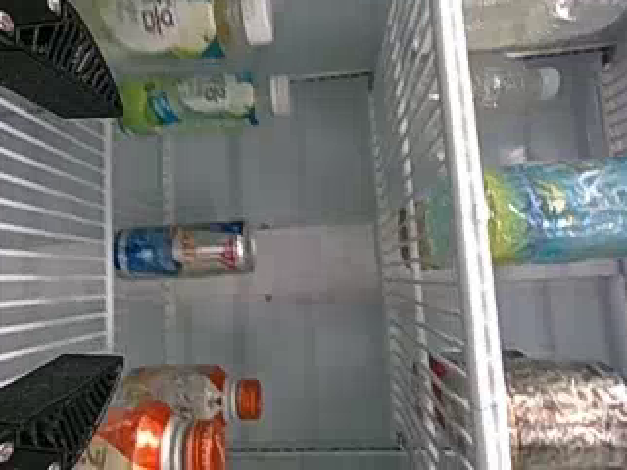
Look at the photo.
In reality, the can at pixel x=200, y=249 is 47 mm wide.
